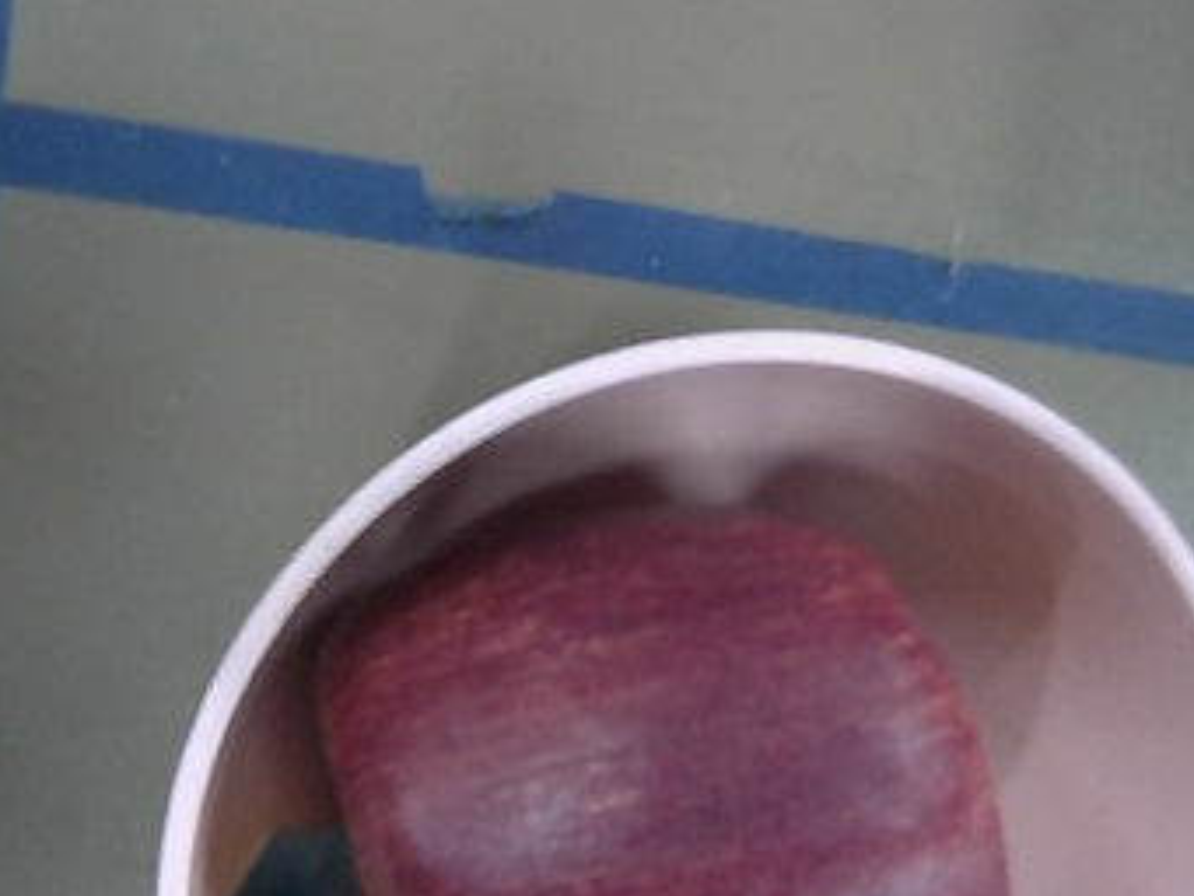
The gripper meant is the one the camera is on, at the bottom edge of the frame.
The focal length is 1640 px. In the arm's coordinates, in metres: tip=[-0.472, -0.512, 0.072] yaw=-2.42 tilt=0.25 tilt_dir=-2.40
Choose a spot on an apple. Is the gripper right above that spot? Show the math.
Apple: pixel (663, 782)
Spot straight below the gripper: (802, 819)
Offset right in the image ≈ -0.014 m
Offset up in the image ≈ 0.005 m
Image right, in the arm's axes = (cos(yaw), sin(yaw)) = (cos(-2.42), sin(-2.42)) = (-0.751, -0.661)
Image up, in the arm's axes = (-sin(yaw), cos(yaw)) = (0.661, -0.751)
Move = offset right * image right + offset up * image up = -0.014 * (-0.751, -0.661) + 0.005 * (0.661, -0.751) = (0.014, 0.005) m
New position = tip + move = (-0.472, -0.512) + (0.014, 0.005) = (-0.458, -0.507) m
Length of the move = sqrt(0.014^2 + 0.005^2) = 0.015 m
Lined up (within 0.02 m)? 0.015 < 0.02, so yes
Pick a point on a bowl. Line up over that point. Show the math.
Bowl: pixel (1059, 589)
Spot straight below the gripper: (802, 819)
Offset right in the image ≈ 0.043 m
Offset up in the image ≈ 0.013 m
Image right, in the arm's axes = (cos(yaw), sin(yaw)) = (cos(-2.42), sin(-2.42)) = (-0.751, -0.661)
Image up, in the arm's axes = (-sin(yaw), cos(yaw)) = (0.661, -0.751)
Move = offset right * image right + offset up * image up = 0.043 * (-0.751, -0.661) + 0.013 * (0.661, -0.751) = (-0.024, -0.038) m
New position = tip + move = (-0.472, -0.512) + (-0.024, -0.038) = (-0.496, -0.550) m
Length of the move = sqrt((-0.024)^2 + (-0.038)^2) = 0.045 m
Lined up before moving (within 0.02 m)? 0.045 >= 0.02, so no
